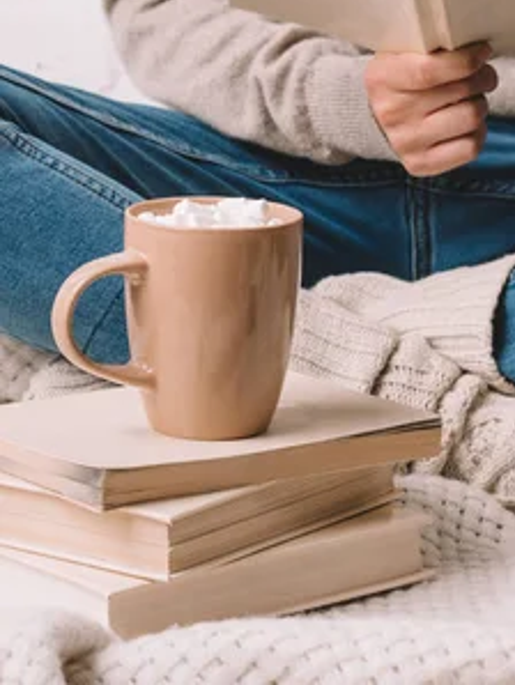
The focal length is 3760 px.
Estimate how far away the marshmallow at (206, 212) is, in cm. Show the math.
Edge pixels: (137, 219), (275, 219)
Physical size: about 7.1 cm
Size in the image = 275 - 137 = 138 px
Depth = focal length * physical size / size in the image = 3760 * 7.1 / 138 = 193.4 cm
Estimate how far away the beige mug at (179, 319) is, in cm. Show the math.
Edge pixels: (50, 318), (296, 318)
Physical size: about 12.6 cm
Size in the image = 296 - 50 = 246 px
Depth = focal length * physical size / size in the image = 3760 * 12.6 / 246 = 192.6 cm
